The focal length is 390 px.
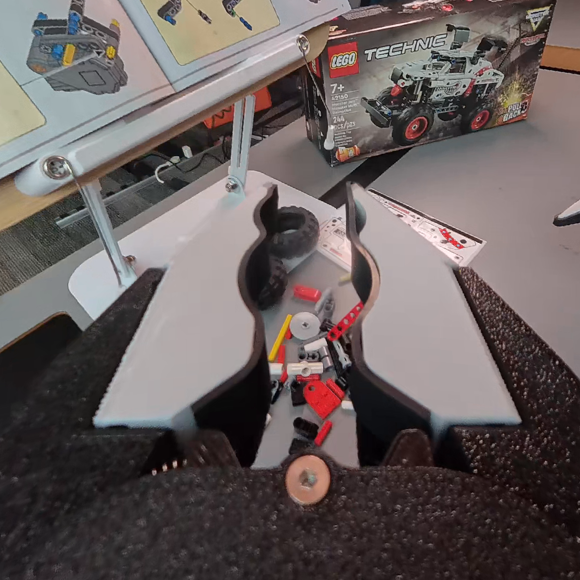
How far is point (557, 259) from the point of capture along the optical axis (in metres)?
0.31

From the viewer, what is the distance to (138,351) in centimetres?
7.9

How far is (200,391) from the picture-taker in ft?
0.23

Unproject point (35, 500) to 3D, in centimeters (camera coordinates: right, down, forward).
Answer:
(-3.4, 2.8, 6.1)

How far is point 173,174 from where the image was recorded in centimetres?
174.0

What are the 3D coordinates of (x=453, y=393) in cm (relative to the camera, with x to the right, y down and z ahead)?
(2.9, 1.7, 6.9)

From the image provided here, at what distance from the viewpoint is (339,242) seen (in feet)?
1.17

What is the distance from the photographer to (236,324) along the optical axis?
0.08 metres

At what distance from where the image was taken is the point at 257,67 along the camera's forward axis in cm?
24.2

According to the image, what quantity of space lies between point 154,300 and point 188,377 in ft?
0.08

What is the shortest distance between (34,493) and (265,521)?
0.109 feet

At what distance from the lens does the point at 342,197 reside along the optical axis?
1.322ft

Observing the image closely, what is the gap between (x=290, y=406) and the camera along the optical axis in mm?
272

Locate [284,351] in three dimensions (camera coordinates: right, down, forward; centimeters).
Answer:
(-0.2, 4.2, 29.6)
